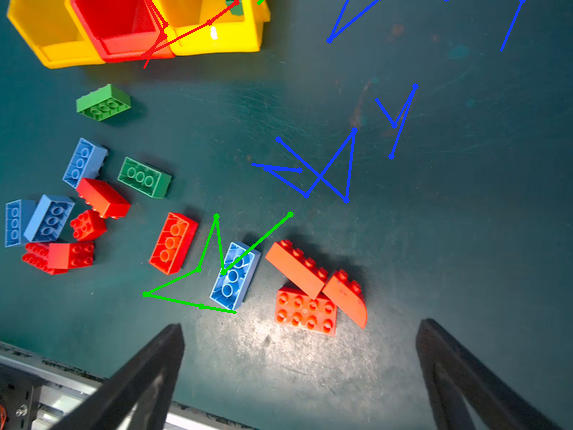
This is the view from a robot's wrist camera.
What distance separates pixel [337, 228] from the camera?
26.9 centimetres
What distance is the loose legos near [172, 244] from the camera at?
30.6 centimetres
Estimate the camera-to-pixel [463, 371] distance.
7.1 centimetres
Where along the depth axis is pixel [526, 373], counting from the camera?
22.1 centimetres
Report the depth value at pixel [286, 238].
28.3 centimetres
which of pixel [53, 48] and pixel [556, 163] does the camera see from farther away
Pixel [53, 48]
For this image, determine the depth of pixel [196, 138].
32.0 centimetres
